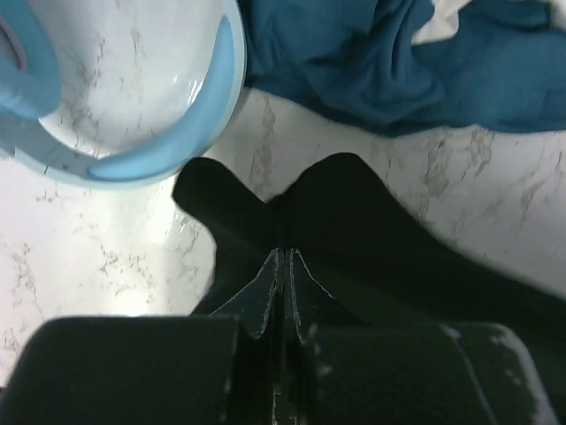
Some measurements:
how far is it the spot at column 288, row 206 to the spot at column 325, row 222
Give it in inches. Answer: The distance is about 1.4 in.
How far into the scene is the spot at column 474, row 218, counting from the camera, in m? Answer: Roughly 0.341 m from the viewpoint.
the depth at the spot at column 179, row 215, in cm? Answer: 32.0 cm, roughly.
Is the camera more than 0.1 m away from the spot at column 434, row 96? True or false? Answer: true
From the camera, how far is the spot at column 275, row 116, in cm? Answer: Its depth is about 29.0 cm.
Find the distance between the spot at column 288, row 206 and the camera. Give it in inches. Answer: It's about 12.3 in away.
